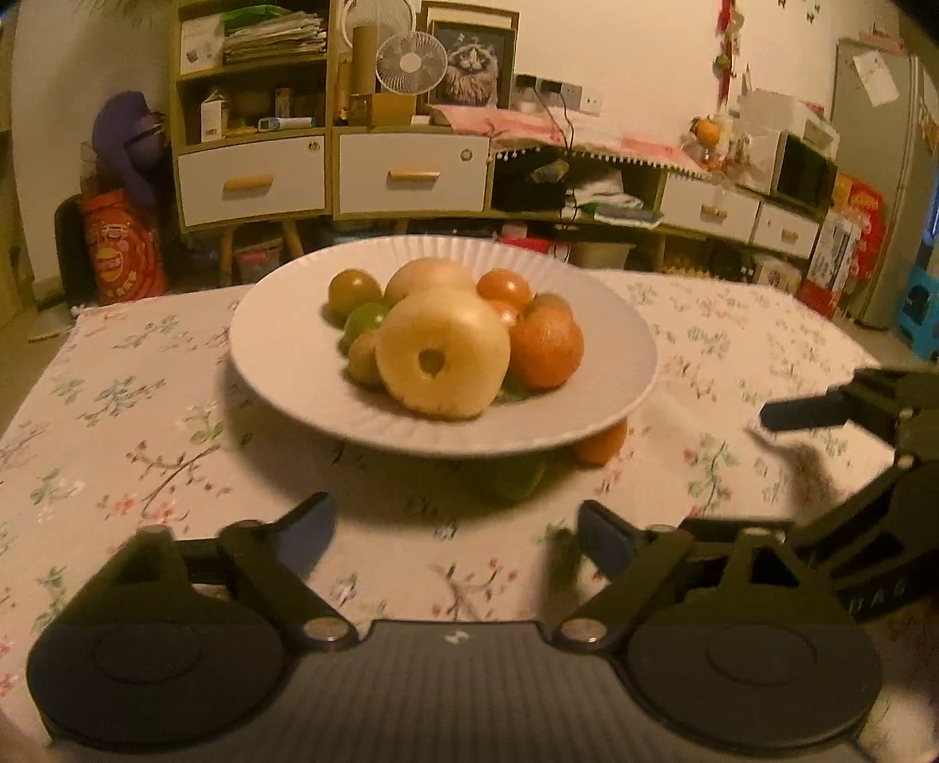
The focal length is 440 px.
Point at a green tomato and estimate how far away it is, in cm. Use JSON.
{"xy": [367, 316], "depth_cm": 20.8}
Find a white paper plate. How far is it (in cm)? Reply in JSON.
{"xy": [285, 353], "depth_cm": 19.0}
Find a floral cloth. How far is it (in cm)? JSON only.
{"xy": [141, 425], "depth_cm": 17.6}
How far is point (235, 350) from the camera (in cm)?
16.5
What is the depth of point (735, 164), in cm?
122.0
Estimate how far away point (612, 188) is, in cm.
110.8
